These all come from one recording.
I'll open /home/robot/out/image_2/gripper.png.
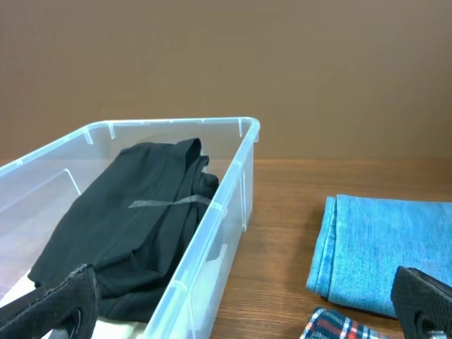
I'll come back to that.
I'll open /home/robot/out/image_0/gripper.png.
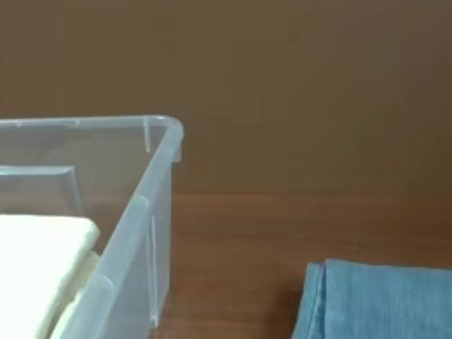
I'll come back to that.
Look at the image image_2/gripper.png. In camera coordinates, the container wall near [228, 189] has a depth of 27.2 centimeters.
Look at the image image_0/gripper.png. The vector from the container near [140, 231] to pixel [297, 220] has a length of 30.9 centimeters.
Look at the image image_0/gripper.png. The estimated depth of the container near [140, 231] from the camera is 28.5 centimeters.
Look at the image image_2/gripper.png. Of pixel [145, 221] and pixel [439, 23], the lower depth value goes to pixel [145, 221].
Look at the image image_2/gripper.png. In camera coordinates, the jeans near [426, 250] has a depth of 28.7 centimeters.
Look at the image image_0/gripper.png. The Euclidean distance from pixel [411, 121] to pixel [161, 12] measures 27.1 centimeters.
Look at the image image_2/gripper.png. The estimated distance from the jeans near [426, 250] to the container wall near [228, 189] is 20.8 centimeters.
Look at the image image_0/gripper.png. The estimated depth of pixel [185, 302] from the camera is 44.3 centimeters.
